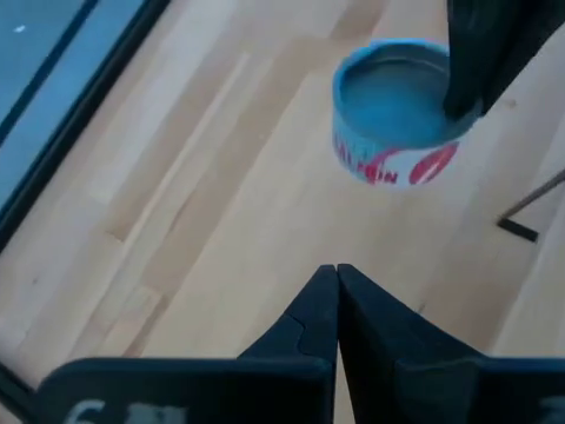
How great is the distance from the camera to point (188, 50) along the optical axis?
1.713 feet

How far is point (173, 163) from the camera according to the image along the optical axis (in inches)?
18.92

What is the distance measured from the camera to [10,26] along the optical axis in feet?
6.291

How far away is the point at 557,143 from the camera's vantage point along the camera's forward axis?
0.391 metres

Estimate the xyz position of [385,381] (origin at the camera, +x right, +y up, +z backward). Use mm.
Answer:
(17, -28, -62)

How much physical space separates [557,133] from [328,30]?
29.2 centimetres

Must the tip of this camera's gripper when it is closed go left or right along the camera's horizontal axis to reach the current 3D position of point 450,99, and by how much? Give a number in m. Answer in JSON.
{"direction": "right", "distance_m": 0.059}

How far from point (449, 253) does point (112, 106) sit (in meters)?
0.464

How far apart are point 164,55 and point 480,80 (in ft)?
1.558

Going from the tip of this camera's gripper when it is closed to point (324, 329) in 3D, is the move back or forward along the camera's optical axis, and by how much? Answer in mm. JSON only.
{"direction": "back", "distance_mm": 41}

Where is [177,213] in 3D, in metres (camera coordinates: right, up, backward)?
(-0.126, -0.002, -0.462)

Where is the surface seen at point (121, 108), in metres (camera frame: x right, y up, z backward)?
(-0.215, 0.138, -0.519)

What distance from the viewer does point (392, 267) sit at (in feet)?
1.292

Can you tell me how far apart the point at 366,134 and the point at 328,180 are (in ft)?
0.891

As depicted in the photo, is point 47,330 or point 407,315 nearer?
point 407,315

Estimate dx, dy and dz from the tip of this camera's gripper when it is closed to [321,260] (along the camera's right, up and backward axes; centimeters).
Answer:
(2.9, -3.3, -30.3)

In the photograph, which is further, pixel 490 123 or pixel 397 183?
pixel 490 123

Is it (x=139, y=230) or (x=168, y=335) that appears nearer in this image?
(x=168, y=335)

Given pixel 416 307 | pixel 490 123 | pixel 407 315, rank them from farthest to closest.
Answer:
pixel 490 123
pixel 416 307
pixel 407 315

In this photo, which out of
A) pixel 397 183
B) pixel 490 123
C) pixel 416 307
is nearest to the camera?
pixel 397 183

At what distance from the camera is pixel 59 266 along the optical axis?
475 mm

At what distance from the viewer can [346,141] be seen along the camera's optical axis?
16.9 centimetres

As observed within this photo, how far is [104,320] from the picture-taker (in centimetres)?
44.5

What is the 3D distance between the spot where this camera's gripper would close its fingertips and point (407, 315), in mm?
38

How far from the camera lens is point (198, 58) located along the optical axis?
0.515 metres

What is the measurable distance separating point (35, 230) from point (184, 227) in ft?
0.672

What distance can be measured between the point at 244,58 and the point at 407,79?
36.7 cm
